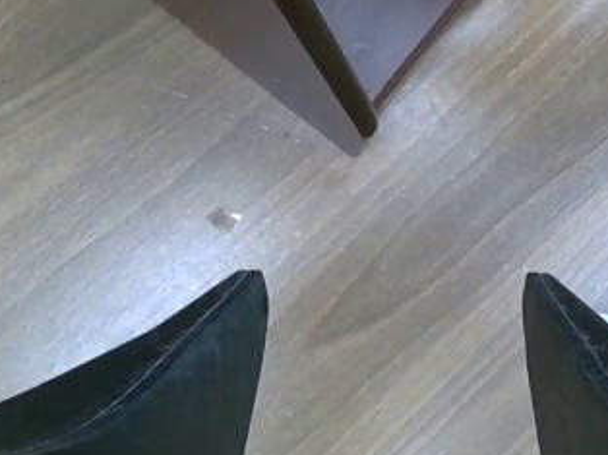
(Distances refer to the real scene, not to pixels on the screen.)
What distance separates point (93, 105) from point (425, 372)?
0.158 meters

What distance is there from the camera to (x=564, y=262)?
288mm

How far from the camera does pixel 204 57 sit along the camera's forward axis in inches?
11.55

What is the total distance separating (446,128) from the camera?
0.957ft

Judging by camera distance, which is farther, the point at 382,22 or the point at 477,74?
the point at 477,74

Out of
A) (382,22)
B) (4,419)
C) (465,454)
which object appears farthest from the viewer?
(465,454)

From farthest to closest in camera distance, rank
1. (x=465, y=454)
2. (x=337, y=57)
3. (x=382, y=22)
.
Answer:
(x=465, y=454) > (x=382, y=22) > (x=337, y=57)

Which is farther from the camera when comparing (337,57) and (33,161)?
(33,161)

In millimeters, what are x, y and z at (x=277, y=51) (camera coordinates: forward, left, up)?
(224, 7, 52)

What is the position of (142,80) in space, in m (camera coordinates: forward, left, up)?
(0.293, 0.059, 0.055)

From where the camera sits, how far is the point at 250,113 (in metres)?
0.292

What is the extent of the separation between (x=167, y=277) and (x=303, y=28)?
0.422ft

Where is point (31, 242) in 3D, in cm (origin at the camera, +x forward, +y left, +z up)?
(28.9, 9.6, -0.5)

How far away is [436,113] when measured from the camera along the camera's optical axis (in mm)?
292

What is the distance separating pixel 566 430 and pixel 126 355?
6.1cm

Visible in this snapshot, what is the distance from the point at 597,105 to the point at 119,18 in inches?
7.44

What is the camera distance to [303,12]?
7.35 inches

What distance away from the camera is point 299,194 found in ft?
0.952

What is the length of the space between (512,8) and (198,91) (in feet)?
0.420

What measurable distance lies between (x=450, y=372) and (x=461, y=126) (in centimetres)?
9.5

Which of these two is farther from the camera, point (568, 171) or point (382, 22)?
point (568, 171)

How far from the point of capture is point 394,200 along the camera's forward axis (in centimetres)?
29.0

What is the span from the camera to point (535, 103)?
292 mm
